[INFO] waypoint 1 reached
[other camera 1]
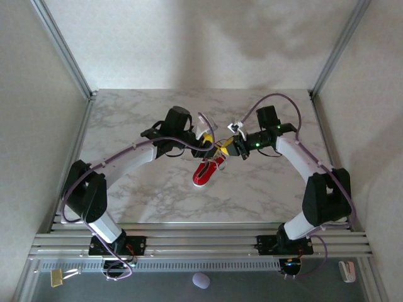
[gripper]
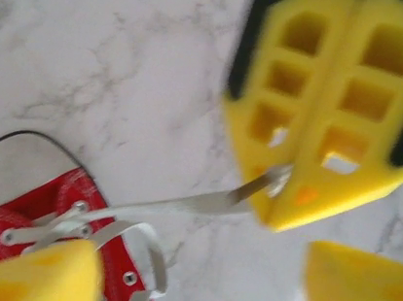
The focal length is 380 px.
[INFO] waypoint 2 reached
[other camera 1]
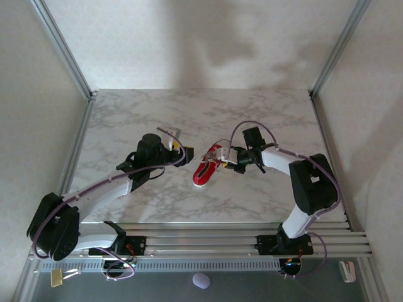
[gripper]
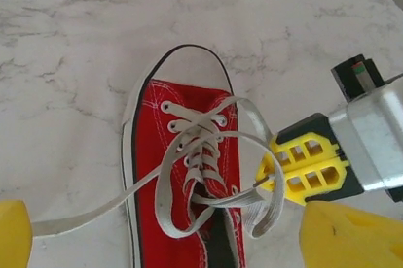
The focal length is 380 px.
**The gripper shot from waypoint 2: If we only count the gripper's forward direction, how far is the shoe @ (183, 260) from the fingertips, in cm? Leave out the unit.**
7.6

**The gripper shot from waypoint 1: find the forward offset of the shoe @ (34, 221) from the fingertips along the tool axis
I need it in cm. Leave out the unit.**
11.0

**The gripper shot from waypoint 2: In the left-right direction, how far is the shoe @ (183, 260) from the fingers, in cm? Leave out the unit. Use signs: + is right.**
+1.0

